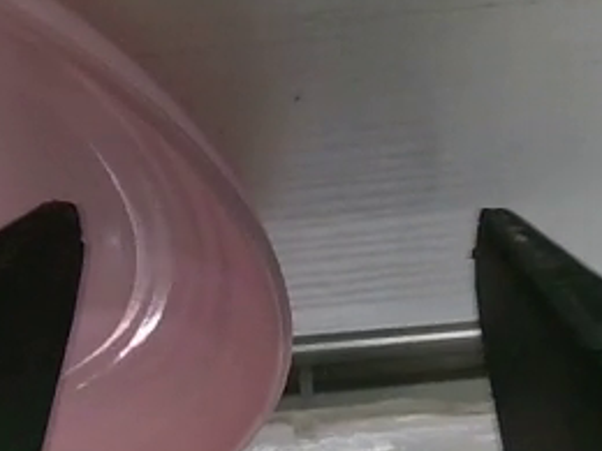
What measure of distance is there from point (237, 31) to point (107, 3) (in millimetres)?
20

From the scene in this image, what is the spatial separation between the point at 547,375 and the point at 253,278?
74 mm

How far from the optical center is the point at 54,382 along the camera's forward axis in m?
0.137

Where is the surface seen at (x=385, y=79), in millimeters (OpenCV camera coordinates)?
(14, -24, 150)

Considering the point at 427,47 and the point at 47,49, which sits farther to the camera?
the point at 427,47

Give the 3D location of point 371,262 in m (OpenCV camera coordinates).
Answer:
(0.015, 0.007, 0.190)

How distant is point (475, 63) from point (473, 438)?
12.9 cm

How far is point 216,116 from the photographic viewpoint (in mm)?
155

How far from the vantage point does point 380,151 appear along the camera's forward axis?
164 mm

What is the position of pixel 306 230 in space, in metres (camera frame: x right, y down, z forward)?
(0.001, 0.001, 0.181)

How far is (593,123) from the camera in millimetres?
160

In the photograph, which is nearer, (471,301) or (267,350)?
(267,350)

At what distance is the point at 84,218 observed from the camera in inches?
6.57

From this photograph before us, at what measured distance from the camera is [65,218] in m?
0.142

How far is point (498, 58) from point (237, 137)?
0.047 m

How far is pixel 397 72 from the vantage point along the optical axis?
0.490ft

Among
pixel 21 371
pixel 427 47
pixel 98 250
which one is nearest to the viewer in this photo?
pixel 21 371

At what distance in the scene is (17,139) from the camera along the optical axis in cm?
15.1

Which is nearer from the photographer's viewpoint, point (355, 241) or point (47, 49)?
point (47, 49)

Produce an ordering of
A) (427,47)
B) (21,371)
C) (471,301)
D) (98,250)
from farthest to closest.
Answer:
(471,301) > (98,250) > (427,47) > (21,371)

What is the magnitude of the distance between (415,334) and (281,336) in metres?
0.052

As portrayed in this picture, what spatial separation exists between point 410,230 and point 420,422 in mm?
76

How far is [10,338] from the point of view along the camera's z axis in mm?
117
